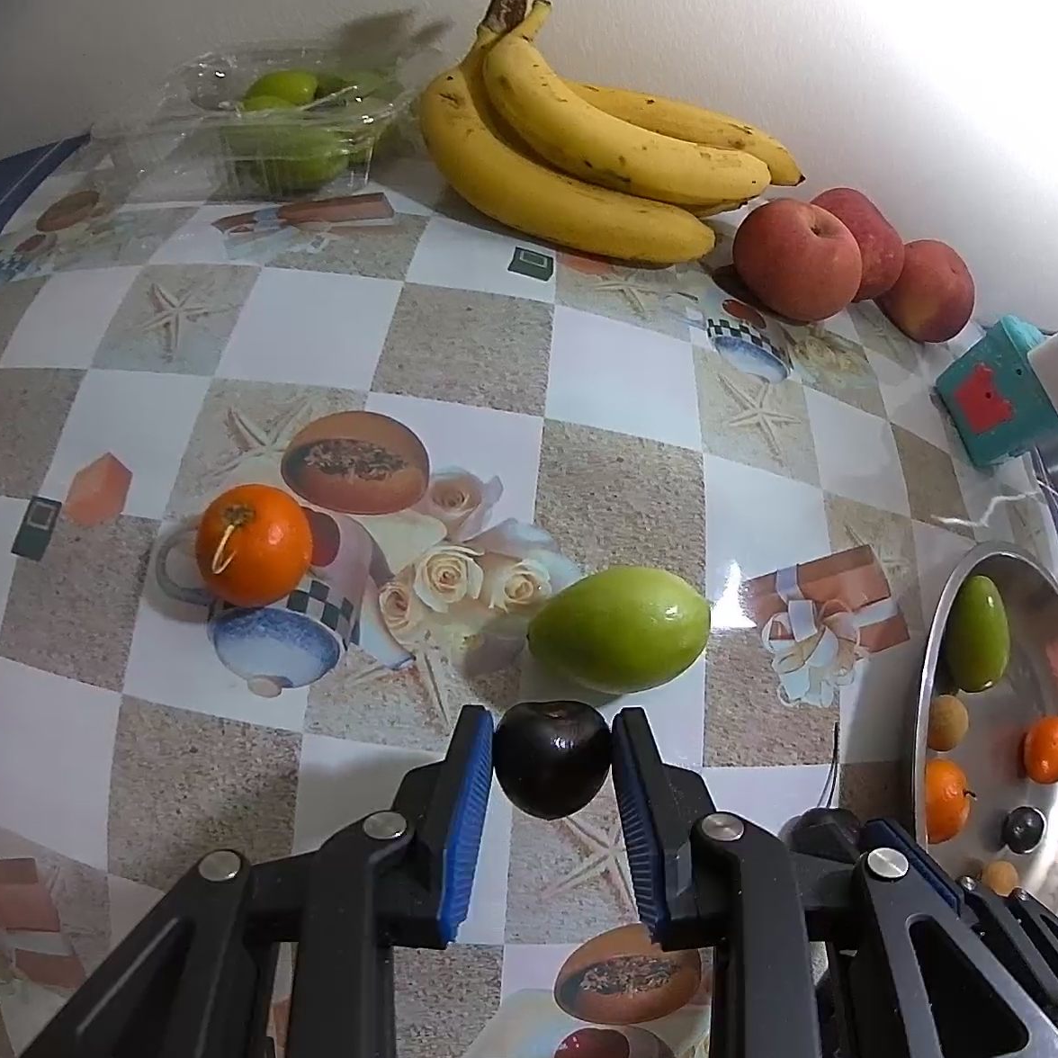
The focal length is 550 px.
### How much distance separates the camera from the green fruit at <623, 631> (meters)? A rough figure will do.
Around 0.15 meters.

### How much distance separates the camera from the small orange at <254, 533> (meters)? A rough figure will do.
Around 0.14 meters.

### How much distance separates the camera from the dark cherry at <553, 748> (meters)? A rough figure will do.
Around 0.12 meters.

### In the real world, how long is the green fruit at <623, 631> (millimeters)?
Around 54 millimeters.

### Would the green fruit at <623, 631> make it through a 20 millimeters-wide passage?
Nope.

